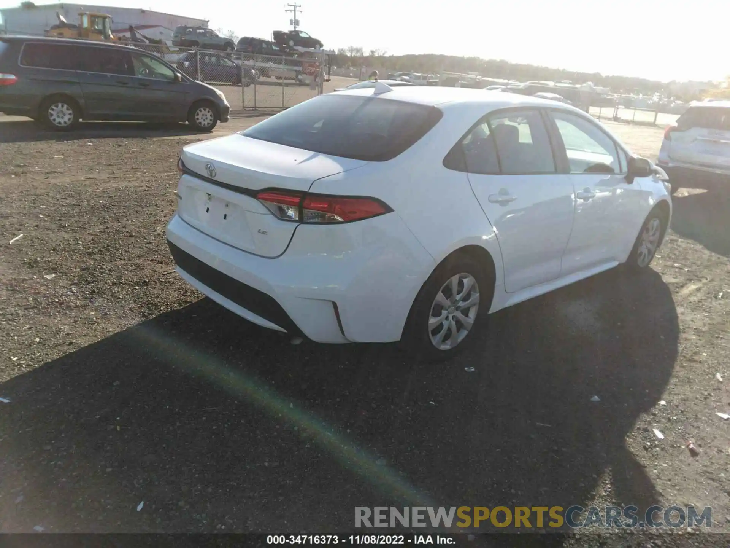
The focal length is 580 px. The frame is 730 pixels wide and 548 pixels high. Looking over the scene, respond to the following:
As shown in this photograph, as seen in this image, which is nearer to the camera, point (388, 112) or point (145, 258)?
point (388, 112)

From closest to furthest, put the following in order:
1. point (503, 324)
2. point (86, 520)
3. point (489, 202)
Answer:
point (86, 520)
point (489, 202)
point (503, 324)

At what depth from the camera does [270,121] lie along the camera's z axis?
4109mm

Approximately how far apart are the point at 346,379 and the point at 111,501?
58.3 inches

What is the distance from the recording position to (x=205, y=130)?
13742 millimetres

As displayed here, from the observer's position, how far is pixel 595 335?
439cm

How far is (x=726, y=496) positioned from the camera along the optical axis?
281 cm

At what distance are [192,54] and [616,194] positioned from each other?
776 inches

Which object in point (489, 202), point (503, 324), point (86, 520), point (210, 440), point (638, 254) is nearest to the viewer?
point (86, 520)

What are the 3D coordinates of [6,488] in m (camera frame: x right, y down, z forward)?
(-1.54, 0.92, 2.49)

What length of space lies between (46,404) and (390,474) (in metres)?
1.83

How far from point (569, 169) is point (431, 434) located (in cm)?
239

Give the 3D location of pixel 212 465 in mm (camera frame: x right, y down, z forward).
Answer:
(-712, 895, 2707)

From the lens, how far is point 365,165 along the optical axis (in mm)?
3160

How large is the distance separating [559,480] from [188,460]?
1.77 metres

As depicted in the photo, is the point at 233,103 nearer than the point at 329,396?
No

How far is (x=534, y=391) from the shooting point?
356 cm

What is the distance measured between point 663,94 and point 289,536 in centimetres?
6098

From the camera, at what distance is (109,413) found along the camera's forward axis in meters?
3.01

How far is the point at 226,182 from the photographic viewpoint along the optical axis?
10.7 ft

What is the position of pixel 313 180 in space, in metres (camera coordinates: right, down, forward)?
(-0.26, -0.47, 2.94)

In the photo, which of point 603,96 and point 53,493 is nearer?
point 53,493

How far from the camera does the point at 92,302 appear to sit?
13.9 ft
